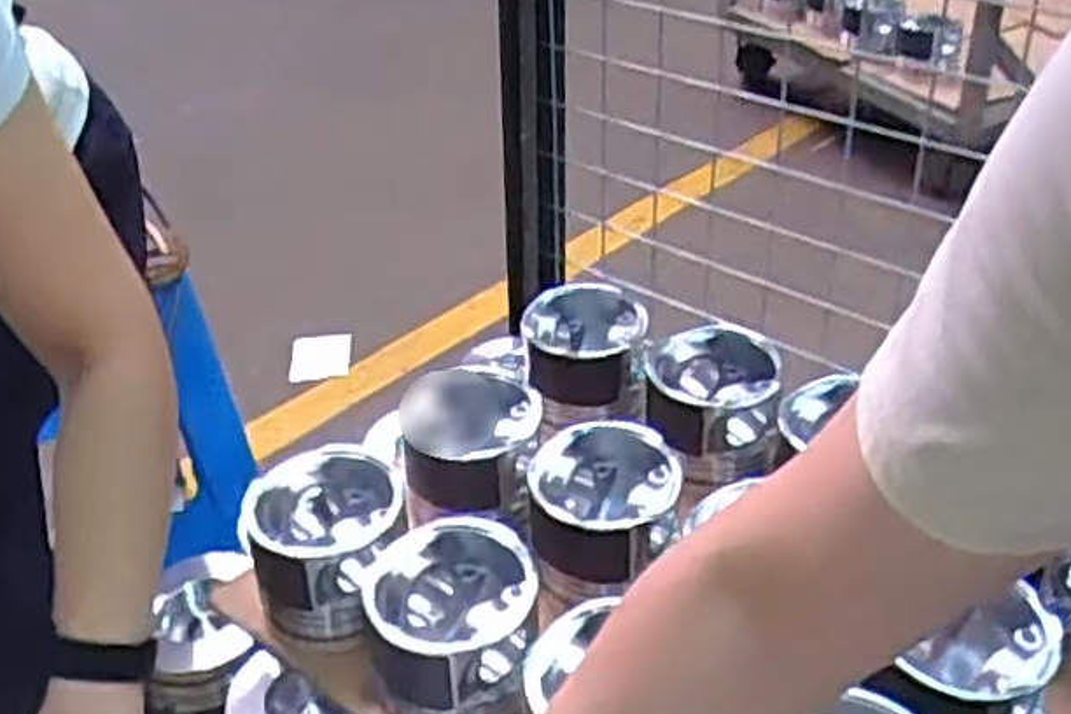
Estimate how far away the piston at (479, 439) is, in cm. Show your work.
Edges: (467, 366), (467, 515)
Real size: about 12.1 cm
Size in pixels = 515 - 366 = 149 px
Focal length: about 1100 px
Distance = focal length * real size / size in pixels = 1100 * 12.1 / 149 = 89.3 cm
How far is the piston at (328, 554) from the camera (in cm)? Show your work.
Edges: (323, 445), (323, 645)
Real size: about 14.8 cm
Size in pixels = 645 - 445 = 200 px
Distance = focal length * real size / size in pixels = 1100 * 14.8 / 200 = 81.4 cm
